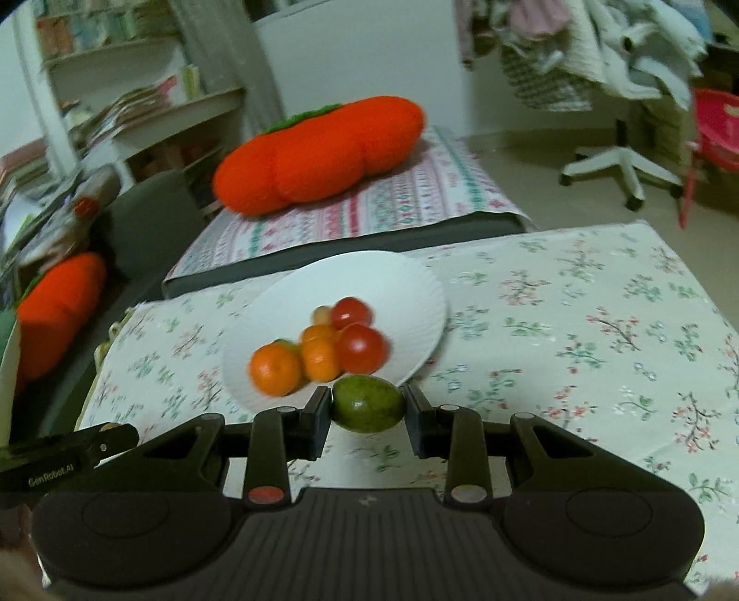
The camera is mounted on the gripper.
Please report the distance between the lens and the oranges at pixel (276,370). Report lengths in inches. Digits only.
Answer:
10.0
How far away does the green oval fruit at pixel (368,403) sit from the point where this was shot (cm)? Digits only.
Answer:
12.4
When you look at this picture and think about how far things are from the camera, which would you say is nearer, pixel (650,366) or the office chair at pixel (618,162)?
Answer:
pixel (650,366)
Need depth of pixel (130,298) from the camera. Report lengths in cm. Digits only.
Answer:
50.8
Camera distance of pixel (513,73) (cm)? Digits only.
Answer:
89.6
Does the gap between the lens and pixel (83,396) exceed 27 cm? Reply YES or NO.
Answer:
YES
